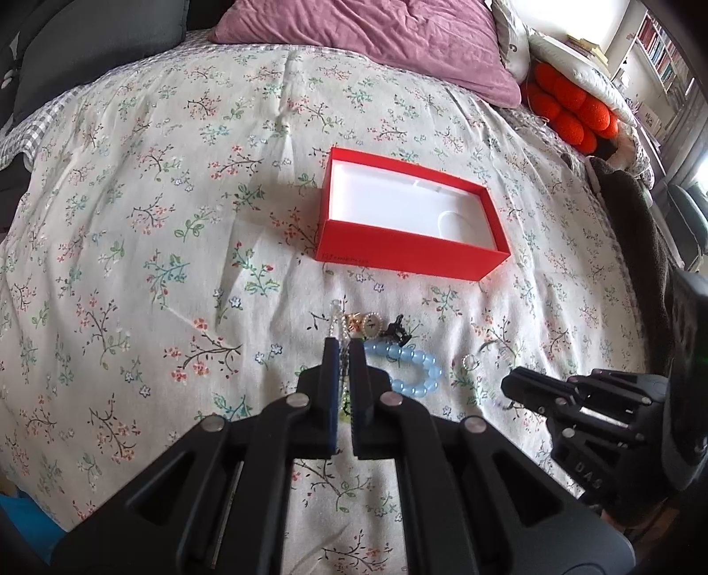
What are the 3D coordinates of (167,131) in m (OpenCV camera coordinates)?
(-0.237, -0.200, 0.272)

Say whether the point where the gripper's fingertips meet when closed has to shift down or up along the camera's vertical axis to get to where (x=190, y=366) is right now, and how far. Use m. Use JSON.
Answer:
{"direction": "down", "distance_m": 0.029}

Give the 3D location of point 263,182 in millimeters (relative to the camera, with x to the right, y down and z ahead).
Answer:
(-81, -99, 261)

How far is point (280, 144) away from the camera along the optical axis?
11.22 inches

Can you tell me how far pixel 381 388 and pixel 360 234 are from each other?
0.139 meters

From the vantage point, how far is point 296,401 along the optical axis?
7.7 centimetres

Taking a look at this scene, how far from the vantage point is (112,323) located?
164 millimetres

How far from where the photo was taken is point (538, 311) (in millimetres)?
274

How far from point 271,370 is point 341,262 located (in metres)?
0.110

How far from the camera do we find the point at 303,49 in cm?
38.0

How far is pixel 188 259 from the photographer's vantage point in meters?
0.205

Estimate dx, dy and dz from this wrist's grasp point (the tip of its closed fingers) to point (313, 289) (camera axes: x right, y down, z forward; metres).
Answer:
(-0.023, -0.026, 0.093)

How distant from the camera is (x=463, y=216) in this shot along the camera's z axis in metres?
0.264

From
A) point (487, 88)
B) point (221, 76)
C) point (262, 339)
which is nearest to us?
point (262, 339)

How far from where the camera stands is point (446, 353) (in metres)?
0.225

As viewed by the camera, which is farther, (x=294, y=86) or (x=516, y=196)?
(x=516, y=196)

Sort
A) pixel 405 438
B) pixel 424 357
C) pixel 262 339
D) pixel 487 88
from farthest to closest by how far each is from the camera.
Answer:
1. pixel 487 88
2. pixel 424 357
3. pixel 262 339
4. pixel 405 438

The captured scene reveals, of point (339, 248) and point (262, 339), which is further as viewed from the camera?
point (339, 248)

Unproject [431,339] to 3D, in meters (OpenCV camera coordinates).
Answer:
(0.079, 0.054, 0.229)

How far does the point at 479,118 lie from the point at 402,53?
0.248 meters

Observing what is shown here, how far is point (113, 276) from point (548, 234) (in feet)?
1.888

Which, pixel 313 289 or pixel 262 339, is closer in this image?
pixel 262 339

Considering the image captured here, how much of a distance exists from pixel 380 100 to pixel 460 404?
1.361 feet

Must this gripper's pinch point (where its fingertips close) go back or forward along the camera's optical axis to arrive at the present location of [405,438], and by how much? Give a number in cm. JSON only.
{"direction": "back", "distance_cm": 7.0}

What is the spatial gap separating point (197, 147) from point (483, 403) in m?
0.407

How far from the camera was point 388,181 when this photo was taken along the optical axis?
256 millimetres

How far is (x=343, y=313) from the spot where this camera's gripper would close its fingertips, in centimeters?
9.1
